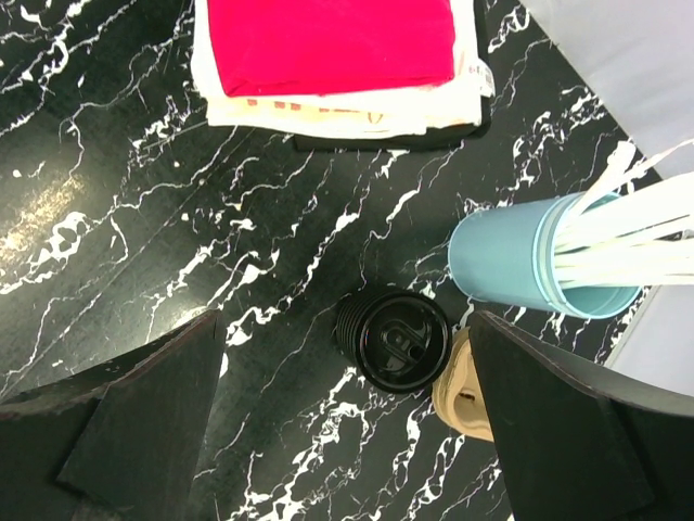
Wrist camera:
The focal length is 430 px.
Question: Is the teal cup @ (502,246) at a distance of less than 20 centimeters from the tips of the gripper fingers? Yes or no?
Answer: No.

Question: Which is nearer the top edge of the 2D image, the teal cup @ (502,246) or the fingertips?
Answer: The teal cup @ (502,246).

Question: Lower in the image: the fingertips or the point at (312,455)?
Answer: The point at (312,455).

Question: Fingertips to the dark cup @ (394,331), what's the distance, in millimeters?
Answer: Around 239 millimeters.

